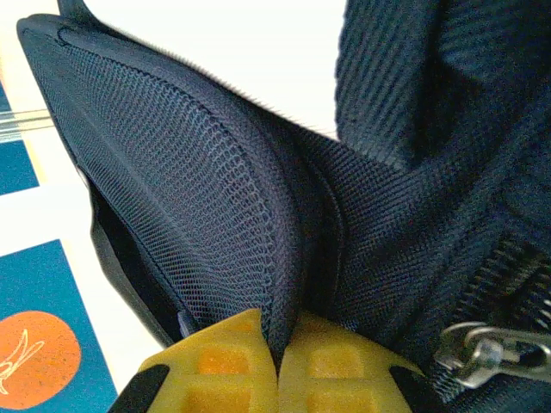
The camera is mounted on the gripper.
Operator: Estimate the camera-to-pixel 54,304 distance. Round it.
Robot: approximately 0.62 meters
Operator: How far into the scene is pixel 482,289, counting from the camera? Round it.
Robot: approximately 0.06 meters
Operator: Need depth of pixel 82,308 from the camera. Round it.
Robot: approximately 0.64 meters
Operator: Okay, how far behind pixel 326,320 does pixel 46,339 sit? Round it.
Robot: approximately 0.52 meters
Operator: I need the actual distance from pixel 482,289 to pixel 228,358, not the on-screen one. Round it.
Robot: approximately 0.05 meters
